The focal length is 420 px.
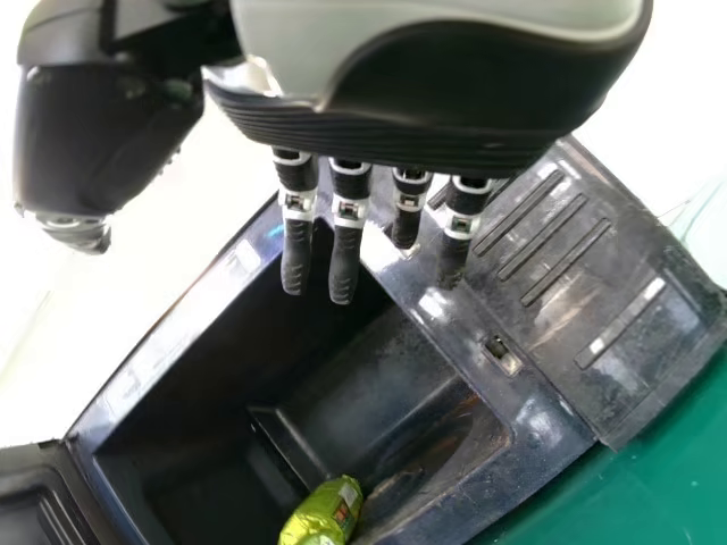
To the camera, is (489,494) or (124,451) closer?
(489,494)

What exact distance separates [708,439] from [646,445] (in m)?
0.043

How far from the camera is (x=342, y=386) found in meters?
0.556

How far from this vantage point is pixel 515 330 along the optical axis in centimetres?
21.1

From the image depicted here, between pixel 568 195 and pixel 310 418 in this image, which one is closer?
pixel 568 195

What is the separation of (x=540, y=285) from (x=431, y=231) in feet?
0.226

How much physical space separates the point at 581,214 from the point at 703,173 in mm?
553

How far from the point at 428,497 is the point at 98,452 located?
273 mm

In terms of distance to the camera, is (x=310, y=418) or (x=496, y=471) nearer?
(x=496, y=471)

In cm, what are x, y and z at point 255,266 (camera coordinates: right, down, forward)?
(-8.3, 1.4, 27.2)

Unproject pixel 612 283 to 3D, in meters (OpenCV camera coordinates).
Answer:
(0.126, 0.021, 0.201)

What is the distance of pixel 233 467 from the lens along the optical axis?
0.444 m

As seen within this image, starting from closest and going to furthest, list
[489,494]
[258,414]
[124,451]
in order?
[489,494] < [124,451] < [258,414]

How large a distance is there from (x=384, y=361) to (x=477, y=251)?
14.12 inches

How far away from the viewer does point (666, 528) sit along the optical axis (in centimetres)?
11.8

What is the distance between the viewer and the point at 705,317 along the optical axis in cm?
18.4

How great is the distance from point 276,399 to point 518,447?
0.438 metres

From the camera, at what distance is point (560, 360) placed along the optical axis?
202mm

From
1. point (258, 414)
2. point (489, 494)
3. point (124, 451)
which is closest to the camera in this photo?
point (489, 494)

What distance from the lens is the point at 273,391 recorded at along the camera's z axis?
0.565 m

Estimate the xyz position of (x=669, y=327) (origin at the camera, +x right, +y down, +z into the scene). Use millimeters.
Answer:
(158, 45, 189)

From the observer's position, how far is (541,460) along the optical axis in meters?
0.210

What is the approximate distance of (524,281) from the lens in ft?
0.699
